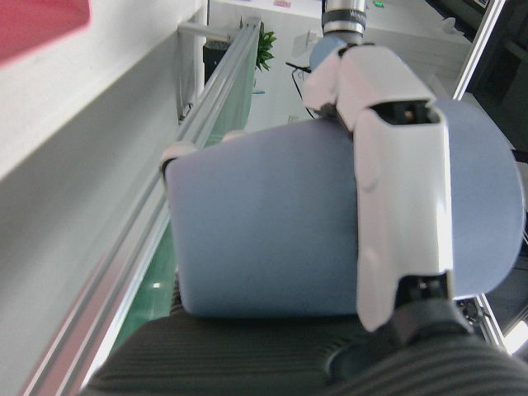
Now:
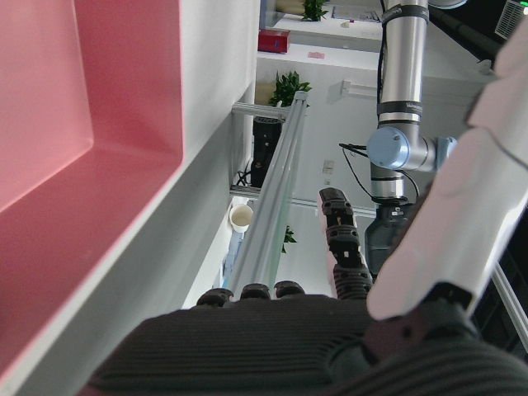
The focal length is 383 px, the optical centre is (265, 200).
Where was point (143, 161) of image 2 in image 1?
[43, 16]
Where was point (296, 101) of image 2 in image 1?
[248, 25]
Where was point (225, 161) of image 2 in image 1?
[172, 86]
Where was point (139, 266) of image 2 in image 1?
[62, 167]
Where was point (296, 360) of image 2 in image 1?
on the gripper
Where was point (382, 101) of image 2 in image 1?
[327, 10]
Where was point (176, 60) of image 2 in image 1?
out of view
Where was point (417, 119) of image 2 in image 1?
[360, 30]
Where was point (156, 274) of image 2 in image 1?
[86, 183]
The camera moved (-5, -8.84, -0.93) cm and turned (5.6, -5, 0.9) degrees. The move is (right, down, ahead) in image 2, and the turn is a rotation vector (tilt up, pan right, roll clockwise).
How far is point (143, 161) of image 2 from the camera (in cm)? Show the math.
Same point in image 1: (43, 16)
Lens distortion: small
With the camera's turn undone = (43, 16) rotated by (-5.6, 5, -0.9) degrees = (91, 70)
Disparity in y = 70 - 161 = -91 px
Pixels from centre = 70 - 200 = -130 px
Depth = (focal length × move down - pixels from centre × move ahead) / disparity = (383 × (-8.84) - (-130) × (-0.93)) / (-91) = (-3385.72 - 120.9) / (-91) = -3506.62 / (-91) = 38.5 cm
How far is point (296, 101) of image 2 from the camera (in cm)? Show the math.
Same point in image 1: (248, 25)
Lens distortion: small
With the camera's turn undone = (248, 25) rotated by (-5.6, 5, -0.9) degrees = (279, 69)
Disparity in y = 69 - 101 = -32 px
Pixels from centre = 69 - 200 = -131 px
Depth = (focal length × move down - pixels from centre × move ahead) / disparity = (383 × (-8.84) - (-131) × (-0.93)) / (-32) = (-3385.72 - 121.83) / (-32) = -3507.55 / (-32) = 109.6 cm
